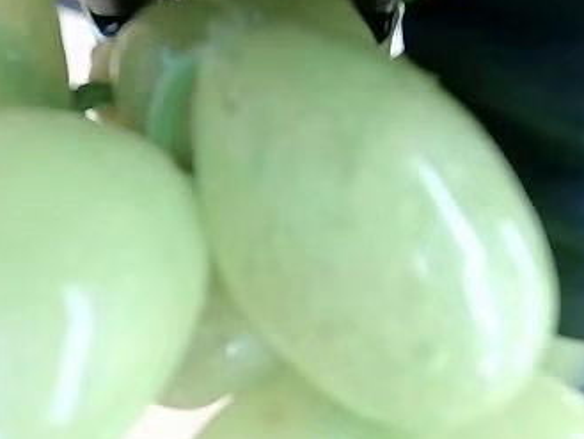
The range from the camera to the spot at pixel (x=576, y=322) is 69 mm.
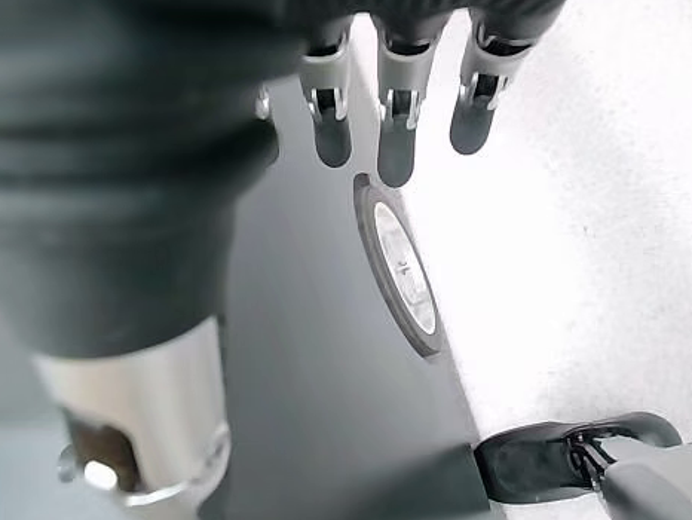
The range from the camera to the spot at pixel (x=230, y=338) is 199 mm.
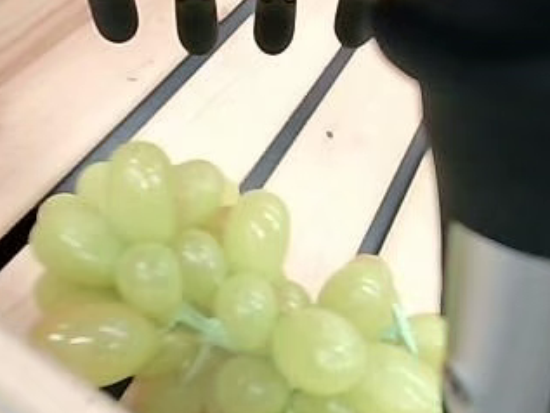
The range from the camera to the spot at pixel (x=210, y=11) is 162 mm.
